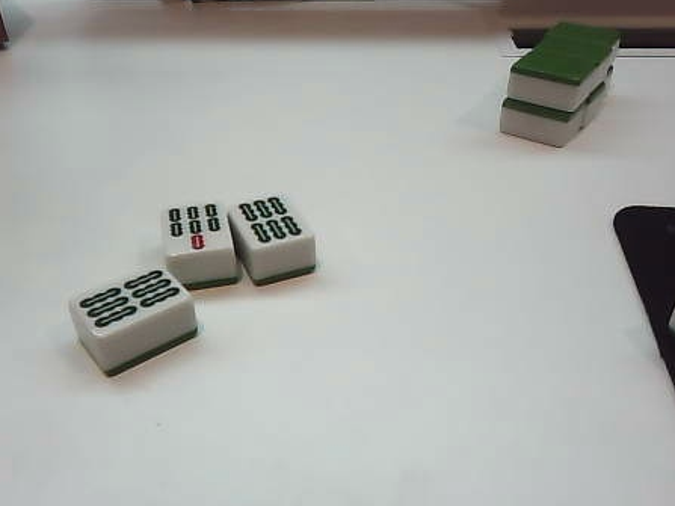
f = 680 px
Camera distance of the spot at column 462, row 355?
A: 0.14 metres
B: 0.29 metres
B
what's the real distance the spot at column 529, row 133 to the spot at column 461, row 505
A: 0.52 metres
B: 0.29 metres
B
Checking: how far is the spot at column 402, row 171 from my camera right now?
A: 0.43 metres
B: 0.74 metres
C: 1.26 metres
A
